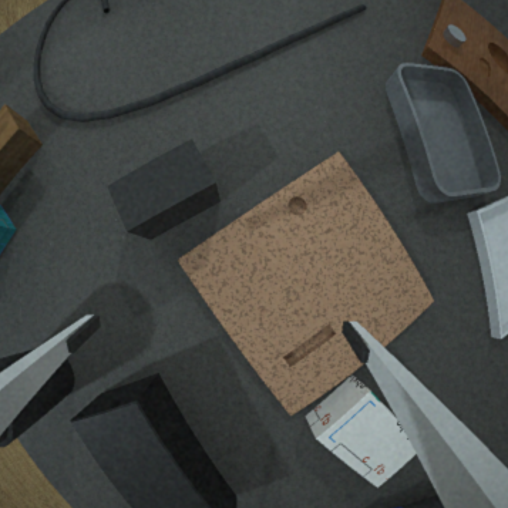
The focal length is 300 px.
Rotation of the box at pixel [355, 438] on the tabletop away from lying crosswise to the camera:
47°
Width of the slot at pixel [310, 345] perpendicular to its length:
0.3 in
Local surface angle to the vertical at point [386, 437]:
90°
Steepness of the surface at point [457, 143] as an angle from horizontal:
0°
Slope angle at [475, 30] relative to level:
0°
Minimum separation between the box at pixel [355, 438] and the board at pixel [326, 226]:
0.2 in
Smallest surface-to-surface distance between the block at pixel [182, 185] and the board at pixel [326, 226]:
0.6 in
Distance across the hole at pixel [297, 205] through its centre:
0.5 in
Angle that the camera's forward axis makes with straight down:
4°
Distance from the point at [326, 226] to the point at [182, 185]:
3.6 in
